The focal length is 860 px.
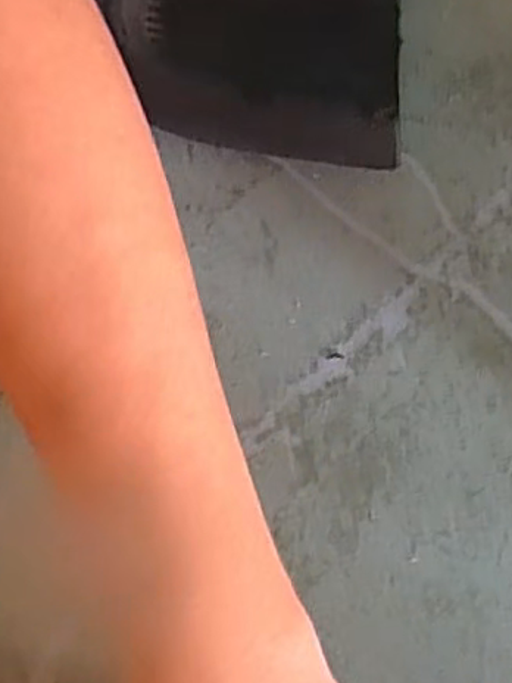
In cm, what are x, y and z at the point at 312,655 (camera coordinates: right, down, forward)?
(1.5, 7.5, 21.6)

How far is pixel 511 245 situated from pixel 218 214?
4.23 inches

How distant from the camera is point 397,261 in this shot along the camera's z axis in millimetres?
306

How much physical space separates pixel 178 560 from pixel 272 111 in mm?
153

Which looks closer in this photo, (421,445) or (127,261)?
(127,261)

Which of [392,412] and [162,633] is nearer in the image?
[162,633]

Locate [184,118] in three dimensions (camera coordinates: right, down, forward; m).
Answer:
(-0.024, -0.077, 0.298)

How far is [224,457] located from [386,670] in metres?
0.120

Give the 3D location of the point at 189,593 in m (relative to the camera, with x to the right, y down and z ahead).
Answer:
(-0.014, 0.055, 0.199)

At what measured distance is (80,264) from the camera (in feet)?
0.665

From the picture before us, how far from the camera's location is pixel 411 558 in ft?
0.963

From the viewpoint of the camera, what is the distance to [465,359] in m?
0.298

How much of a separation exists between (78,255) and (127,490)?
5.4 cm

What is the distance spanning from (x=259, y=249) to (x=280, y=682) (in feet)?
0.502

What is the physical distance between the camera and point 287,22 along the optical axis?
294 mm

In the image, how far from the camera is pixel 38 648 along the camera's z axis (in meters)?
0.303

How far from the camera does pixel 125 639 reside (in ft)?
0.659

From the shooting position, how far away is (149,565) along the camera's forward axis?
0.657 ft

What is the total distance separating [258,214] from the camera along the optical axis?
31.3 cm

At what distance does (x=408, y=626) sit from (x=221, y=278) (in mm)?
134

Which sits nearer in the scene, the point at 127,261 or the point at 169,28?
the point at 127,261
